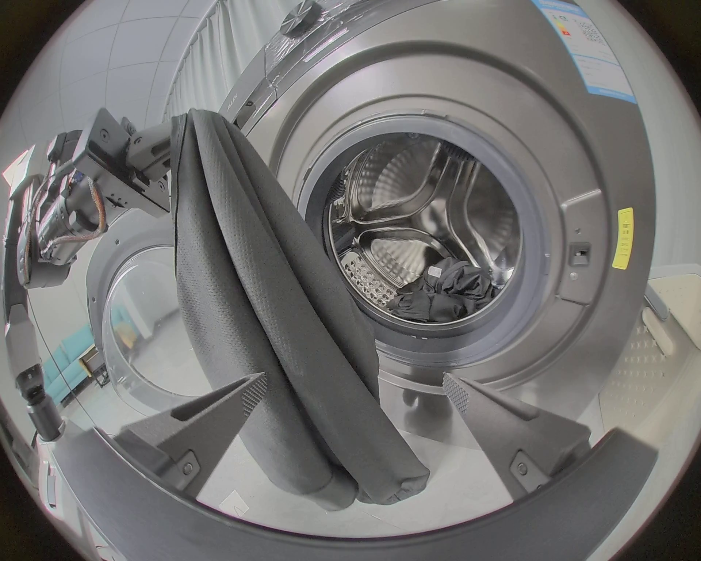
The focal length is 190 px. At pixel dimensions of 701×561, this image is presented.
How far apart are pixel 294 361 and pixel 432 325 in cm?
27.5

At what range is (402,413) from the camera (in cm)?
36.4

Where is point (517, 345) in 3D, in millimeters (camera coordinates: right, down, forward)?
(194, 76, 169)

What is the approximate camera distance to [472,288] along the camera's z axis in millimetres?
325

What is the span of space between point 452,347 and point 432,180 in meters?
0.353

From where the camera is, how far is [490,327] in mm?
203

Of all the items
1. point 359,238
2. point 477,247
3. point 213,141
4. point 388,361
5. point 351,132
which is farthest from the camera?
point 359,238

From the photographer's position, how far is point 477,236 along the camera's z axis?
382mm

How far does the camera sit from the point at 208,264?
0.288 feet

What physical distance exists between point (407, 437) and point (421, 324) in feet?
1.100

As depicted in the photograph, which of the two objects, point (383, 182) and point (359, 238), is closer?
point (383, 182)

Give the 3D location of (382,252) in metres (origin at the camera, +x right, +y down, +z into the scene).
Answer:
(0.095, -0.082, 0.559)

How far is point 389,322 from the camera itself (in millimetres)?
342

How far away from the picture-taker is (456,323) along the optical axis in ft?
0.920

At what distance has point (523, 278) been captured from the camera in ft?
0.479

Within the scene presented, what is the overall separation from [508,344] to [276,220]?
0.872ft

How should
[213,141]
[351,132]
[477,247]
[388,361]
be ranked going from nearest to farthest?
[213,141] → [351,132] → [388,361] → [477,247]

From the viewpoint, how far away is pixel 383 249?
554 millimetres

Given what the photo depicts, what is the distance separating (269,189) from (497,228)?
1.511 feet

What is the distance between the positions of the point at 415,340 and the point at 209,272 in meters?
0.295

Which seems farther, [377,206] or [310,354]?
[377,206]

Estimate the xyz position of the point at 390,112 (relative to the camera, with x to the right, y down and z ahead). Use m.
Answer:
(0.037, -0.158, 0.140)

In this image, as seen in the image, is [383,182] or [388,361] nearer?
[388,361]
